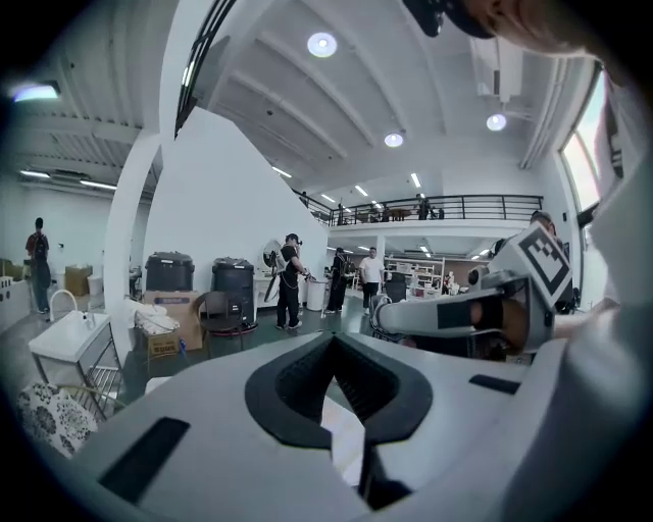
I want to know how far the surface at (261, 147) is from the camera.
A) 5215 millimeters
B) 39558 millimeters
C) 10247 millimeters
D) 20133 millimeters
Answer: A) 5215 millimeters
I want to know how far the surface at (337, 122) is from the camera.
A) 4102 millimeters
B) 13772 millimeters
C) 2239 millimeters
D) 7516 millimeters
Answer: A) 4102 millimeters
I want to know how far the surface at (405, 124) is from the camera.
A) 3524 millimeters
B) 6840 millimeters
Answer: A) 3524 millimeters
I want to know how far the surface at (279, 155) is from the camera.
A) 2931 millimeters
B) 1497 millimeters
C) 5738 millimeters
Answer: C) 5738 millimeters
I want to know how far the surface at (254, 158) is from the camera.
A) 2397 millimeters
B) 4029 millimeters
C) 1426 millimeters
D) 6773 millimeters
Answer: A) 2397 millimeters
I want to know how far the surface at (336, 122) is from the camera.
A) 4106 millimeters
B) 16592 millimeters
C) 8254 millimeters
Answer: A) 4106 millimeters
